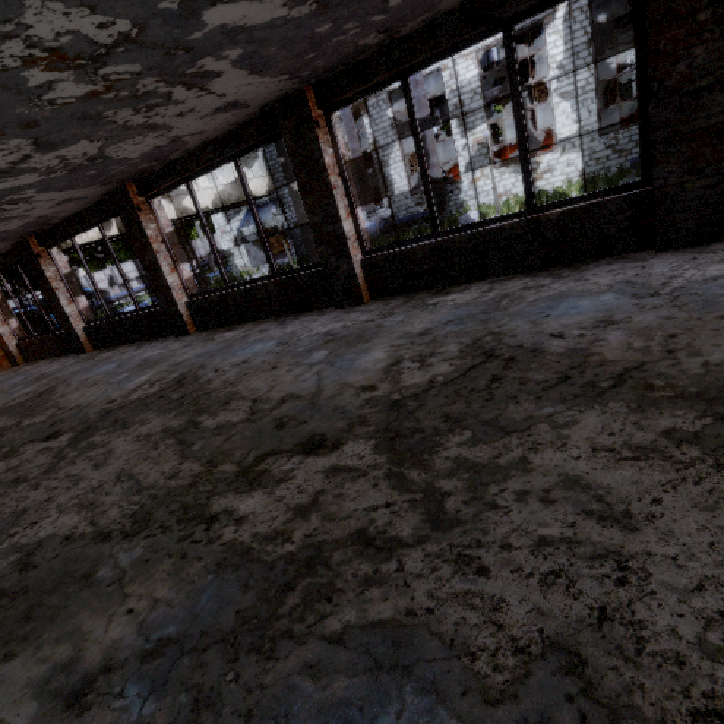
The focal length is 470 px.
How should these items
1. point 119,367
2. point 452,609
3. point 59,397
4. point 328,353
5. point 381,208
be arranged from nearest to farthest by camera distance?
point 452,609, point 328,353, point 59,397, point 119,367, point 381,208

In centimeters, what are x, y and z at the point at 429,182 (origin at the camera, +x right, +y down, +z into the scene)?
(91, -250, 697)

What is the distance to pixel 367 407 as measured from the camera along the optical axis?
13.3ft

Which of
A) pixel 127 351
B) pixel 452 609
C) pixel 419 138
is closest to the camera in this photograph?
pixel 452 609

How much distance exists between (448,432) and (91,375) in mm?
8605

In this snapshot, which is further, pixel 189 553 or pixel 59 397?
pixel 59 397

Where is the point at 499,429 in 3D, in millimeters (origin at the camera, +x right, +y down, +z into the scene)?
(895, 460, 3170)

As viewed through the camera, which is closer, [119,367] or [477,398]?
[477,398]

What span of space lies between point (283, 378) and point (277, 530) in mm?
2888

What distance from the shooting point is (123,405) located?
634cm

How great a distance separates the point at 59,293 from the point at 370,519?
1274cm

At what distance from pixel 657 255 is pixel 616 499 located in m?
4.48

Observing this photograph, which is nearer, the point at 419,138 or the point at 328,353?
the point at 328,353

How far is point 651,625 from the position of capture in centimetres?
169

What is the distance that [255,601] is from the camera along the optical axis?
223 centimetres

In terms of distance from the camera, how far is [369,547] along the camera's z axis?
2.40 meters

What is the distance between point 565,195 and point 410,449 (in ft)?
65.4

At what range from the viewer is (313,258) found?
2096 cm

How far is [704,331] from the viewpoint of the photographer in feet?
12.2

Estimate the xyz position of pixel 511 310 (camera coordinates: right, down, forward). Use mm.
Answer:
(1618, -537, 5416)

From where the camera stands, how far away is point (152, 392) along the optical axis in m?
6.55

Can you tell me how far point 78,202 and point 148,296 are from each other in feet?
121

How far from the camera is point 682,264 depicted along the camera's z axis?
5261 mm
